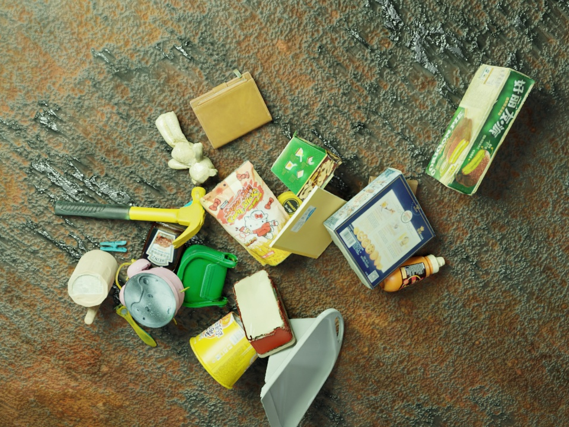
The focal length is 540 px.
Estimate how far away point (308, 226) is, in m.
1.075
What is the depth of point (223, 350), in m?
1.115
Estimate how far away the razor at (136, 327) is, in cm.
119.4
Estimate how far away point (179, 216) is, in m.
1.068
